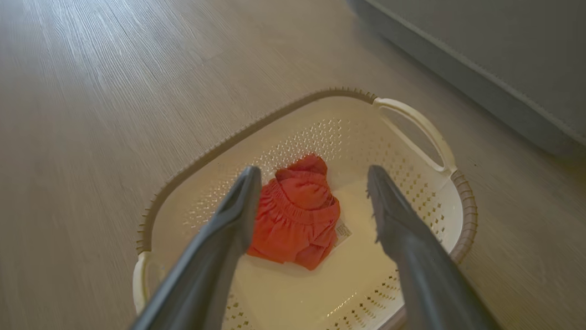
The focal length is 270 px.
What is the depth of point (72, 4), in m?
0.721
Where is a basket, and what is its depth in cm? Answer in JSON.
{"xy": [330, 306], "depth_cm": 34.0}
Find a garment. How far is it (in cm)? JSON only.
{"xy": [298, 207], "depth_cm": 34.1}
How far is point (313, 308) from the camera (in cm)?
34.1
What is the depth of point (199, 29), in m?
0.626
